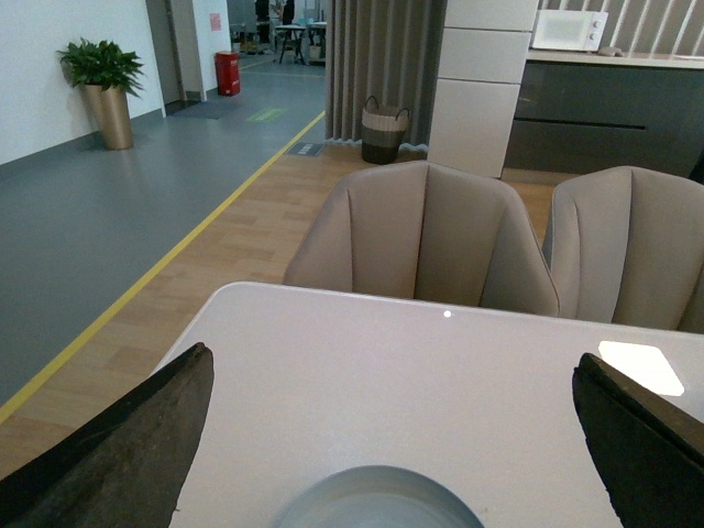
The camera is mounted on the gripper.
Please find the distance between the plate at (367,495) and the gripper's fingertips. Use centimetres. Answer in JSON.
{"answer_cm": 38.7}
